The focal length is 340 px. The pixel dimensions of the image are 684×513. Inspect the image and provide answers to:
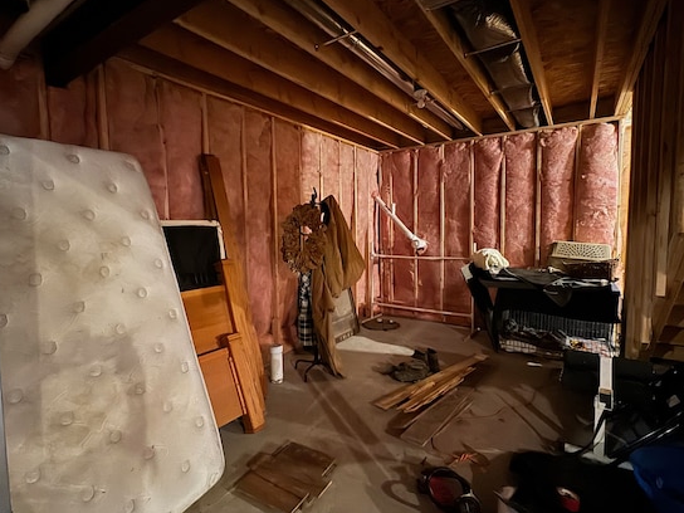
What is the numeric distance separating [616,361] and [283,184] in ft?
10.5

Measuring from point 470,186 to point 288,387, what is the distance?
3352 mm

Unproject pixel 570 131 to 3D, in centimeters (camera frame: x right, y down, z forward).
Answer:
(261, -144, 388)

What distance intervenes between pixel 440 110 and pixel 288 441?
3320mm

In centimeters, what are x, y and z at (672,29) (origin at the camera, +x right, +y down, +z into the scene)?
(176, -121, 180)

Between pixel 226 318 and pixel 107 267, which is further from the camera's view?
pixel 226 318

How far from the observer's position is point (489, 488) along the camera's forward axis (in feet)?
5.79

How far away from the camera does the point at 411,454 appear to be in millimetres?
2044

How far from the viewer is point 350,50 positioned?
96.3 inches

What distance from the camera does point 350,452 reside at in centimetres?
207

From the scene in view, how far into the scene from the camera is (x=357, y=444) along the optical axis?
214cm

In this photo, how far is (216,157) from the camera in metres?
2.86

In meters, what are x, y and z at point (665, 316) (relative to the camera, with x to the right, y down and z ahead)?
(2.17, 0.40, 2.29)

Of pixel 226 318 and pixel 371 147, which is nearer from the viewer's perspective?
pixel 226 318

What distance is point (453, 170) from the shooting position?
4.59m

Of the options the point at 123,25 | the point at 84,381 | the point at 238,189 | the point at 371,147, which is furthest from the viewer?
the point at 371,147

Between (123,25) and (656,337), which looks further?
(656,337)

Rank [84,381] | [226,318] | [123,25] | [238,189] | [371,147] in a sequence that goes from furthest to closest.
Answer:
1. [371,147]
2. [238,189]
3. [226,318]
4. [123,25]
5. [84,381]

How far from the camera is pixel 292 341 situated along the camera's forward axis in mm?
3755

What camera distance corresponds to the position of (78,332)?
1290 millimetres

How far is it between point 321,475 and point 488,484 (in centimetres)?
88

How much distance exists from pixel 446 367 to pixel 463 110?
2.72m

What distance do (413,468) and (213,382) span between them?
129cm
